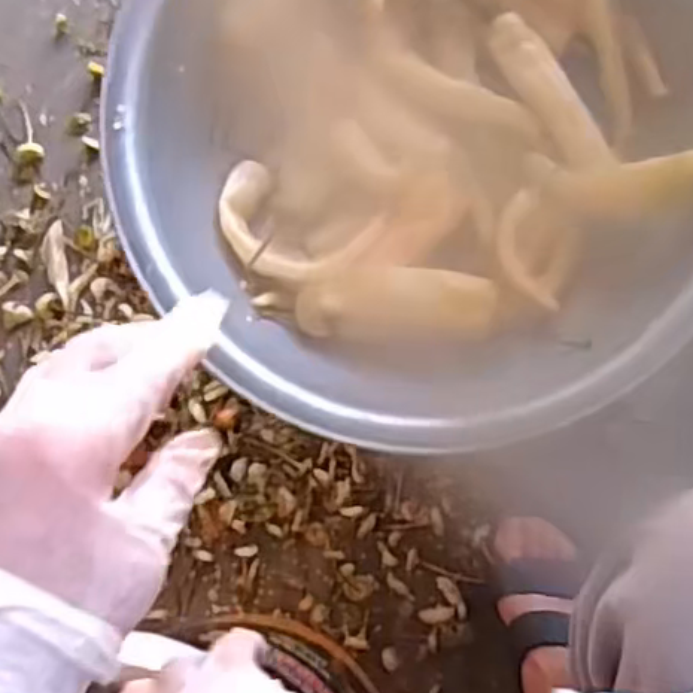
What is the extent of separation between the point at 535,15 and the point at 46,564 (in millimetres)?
423

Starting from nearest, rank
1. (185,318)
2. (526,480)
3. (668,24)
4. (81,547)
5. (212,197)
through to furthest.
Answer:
(81,547) → (185,318) → (668,24) → (212,197) → (526,480)

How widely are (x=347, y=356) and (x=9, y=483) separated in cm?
29.1

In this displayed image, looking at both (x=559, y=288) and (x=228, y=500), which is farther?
(x=228, y=500)

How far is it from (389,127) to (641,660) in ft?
1.094

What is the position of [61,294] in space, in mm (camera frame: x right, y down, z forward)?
(-274, -49, 903)

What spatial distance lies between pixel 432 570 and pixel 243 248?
0.379 m

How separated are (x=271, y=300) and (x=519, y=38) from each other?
0.209 meters

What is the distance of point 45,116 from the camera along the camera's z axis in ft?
3.082

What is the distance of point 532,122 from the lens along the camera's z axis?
0.538 meters

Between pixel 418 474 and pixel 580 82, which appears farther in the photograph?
pixel 418 474

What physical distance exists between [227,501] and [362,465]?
0.417ft

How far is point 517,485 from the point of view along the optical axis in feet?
2.592

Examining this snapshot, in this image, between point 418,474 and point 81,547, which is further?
point 418,474

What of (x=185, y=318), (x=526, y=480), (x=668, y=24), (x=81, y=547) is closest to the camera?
(x=81, y=547)

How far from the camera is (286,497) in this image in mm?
826

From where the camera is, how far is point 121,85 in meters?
0.514

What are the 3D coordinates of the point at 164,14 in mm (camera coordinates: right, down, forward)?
(-100, -184, 522)

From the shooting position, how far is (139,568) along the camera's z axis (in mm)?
289

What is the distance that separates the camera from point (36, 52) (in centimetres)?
94.3

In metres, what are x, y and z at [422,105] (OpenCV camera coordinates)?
(0.045, -0.139, 0.533)

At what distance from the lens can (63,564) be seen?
272 mm

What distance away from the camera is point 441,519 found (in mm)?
801
